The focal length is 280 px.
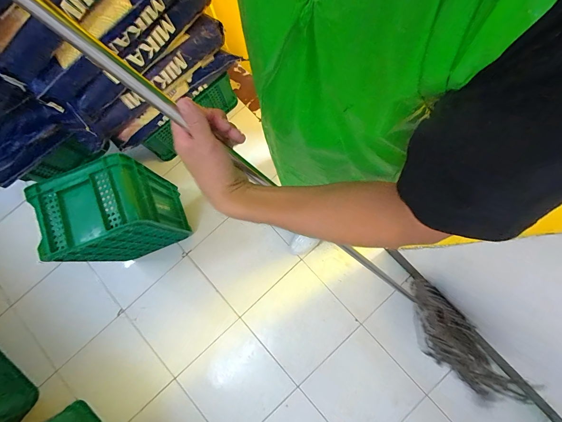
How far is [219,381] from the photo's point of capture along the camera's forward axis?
4.158ft

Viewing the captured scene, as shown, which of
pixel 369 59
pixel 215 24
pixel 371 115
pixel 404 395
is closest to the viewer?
pixel 369 59

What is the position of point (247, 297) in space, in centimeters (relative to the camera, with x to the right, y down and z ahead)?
(-15.7, 40.2, 130.8)

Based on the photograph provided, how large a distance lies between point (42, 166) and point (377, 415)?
179.7 centimetres

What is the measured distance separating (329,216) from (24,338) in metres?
1.642

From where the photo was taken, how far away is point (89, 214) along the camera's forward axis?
915 mm

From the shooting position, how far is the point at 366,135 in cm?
29.8

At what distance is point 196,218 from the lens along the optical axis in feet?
4.467

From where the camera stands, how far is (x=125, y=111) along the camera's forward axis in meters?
1.033

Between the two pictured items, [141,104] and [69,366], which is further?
[69,366]

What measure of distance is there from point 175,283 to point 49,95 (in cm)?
88.3

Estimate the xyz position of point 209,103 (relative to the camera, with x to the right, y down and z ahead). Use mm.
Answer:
(-329, -493, 1291)

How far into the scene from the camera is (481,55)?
14.7 centimetres

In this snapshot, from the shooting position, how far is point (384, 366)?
123.6 centimetres

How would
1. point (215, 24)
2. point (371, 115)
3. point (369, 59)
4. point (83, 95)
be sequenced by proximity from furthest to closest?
point (215, 24) > point (83, 95) > point (371, 115) > point (369, 59)

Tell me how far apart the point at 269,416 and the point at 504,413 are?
990 millimetres

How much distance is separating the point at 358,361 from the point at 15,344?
1530 mm

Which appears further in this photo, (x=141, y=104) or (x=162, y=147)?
(x=162, y=147)

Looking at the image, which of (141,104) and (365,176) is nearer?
(365,176)

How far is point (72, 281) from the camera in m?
1.391

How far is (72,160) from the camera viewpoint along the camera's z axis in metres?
1.314

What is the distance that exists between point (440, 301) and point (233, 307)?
2.847 feet

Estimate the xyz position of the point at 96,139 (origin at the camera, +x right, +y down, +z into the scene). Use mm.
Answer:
(-680, -262, 1041)
